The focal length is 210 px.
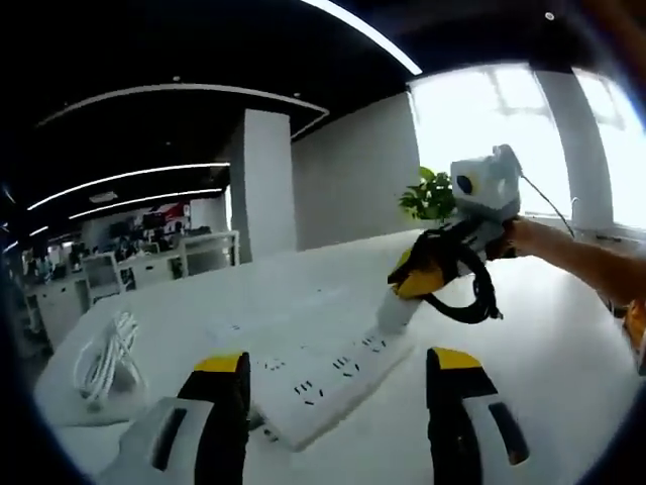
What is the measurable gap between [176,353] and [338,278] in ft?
1.407

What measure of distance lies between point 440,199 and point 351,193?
2191mm

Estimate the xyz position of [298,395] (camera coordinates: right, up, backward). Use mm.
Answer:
(-27, -112, -142)

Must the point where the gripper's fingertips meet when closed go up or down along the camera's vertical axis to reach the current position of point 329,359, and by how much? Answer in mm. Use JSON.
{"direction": "down", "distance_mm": 48}

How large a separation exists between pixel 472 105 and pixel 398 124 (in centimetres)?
96.1

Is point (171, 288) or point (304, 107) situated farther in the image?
point (304, 107)

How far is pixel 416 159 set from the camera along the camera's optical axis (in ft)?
6.805

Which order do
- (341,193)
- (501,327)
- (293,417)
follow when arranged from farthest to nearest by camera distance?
(341,193), (501,327), (293,417)

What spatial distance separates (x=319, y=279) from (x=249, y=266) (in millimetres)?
396

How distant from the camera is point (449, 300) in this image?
0.349 meters

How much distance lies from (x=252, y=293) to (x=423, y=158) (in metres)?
2.288

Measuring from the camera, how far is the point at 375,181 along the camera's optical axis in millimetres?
2523

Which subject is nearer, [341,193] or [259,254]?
[259,254]

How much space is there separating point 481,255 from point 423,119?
2536 millimetres

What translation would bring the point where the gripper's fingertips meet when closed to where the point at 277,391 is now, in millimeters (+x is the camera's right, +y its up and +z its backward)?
(-42, -60, -19)

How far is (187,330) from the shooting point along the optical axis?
29.5cm

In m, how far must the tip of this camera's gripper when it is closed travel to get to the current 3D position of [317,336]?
0.176

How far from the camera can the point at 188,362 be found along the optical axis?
0.211 m

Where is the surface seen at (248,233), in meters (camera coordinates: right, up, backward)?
(-1.026, 0.260, -2.465)

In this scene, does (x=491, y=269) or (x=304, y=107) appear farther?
(x=304, y=107)

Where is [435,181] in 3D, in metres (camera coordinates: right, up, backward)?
(0.427, 0.306, -0.774)

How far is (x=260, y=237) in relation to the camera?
101.01 inches

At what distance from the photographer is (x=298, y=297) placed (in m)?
0.447

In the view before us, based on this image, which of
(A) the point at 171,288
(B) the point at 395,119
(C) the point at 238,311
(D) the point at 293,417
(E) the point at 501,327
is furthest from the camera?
(B) the point at 395,119

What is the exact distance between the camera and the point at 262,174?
246.7 centimetres

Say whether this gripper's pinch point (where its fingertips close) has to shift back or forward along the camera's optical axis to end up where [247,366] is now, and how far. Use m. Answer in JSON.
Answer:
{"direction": "back", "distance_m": 0.025}

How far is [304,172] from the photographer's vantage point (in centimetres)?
350.9
